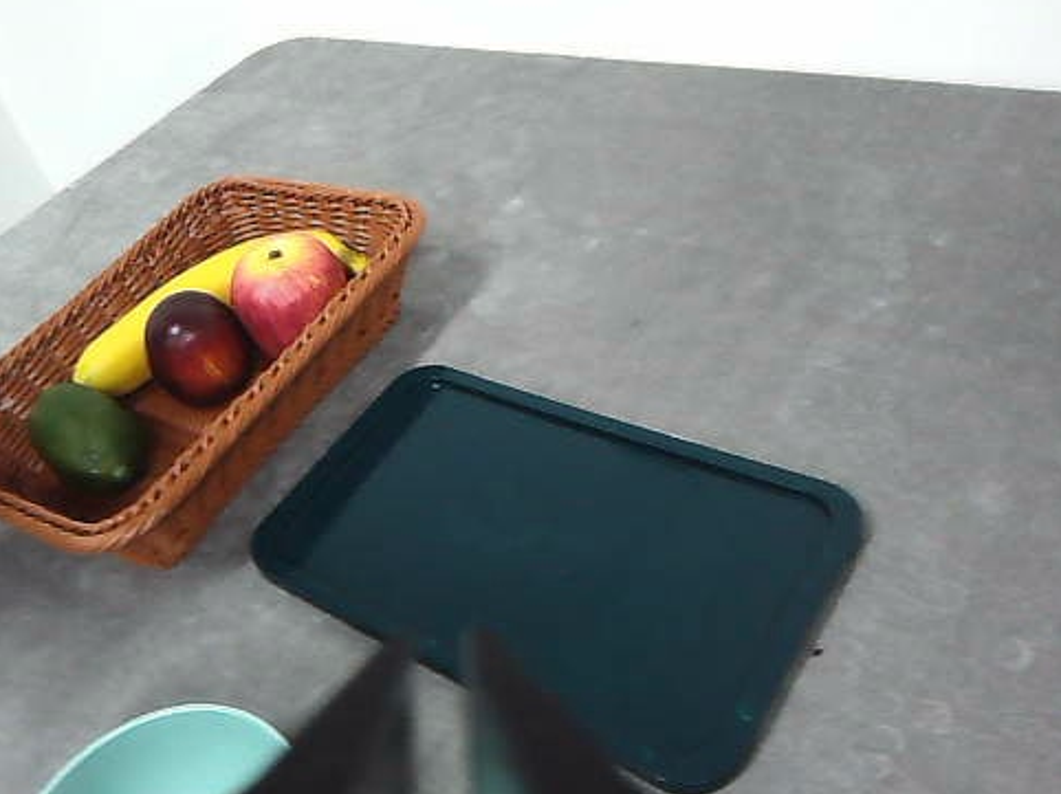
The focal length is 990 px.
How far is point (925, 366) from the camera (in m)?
0.509
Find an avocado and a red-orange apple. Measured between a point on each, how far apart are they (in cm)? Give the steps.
Avocado: at (86, 434), depth ≈ 55.5 cm
Red-orange apple: at (285, 291), depth ≈ 57.4 cm
Gap across the image ≈ 13.6 cm
Depth gap = 57.4 − 55.5 = 1.9 cm
Distance = √(gap across the image² + depth gap²) = √(13.6² + 1.9²) = 13.7 cm
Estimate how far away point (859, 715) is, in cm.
38.8
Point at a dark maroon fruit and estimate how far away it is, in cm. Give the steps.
Pixel: (197, 344)
Opposite edges: (154, 381), (237, 319)
Apparent size = √((237 − 154)² + (381 − 319)²) = 104 px
True size ≈ 6.1 cm
Distance from the camera = focal length × true size / apparent size = 990 × 6.1 / 104 = 58.1 cm
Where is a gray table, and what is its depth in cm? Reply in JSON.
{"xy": [859, 229], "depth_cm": 59.9}
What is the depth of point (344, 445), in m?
0.562
